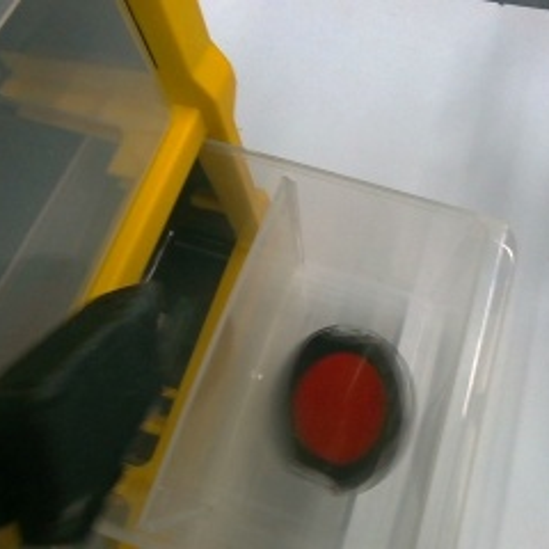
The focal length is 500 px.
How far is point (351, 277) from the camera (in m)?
0.242
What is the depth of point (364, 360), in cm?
21.2
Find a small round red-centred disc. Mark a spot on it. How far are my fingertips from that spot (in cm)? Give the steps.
Where the fingertips would meet: at (374, 307), depth: about 11.4 cm
Small round red-centred disc: at (339, 401), depth: about 20.6 cm
Forward = object depth - fingertip depth = 20.6 - 11.4 = 9.2 cm
Right of the fingertips: about -0.6 cm
Down from the fingertips: about 4.5 cm
Total distance = sqrt(forward^2 + right^2 + down^2) = sqrt(9.2^2 + (-0.6)^2 + 4.5^2) = 10.3 cm
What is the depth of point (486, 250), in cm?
15.8
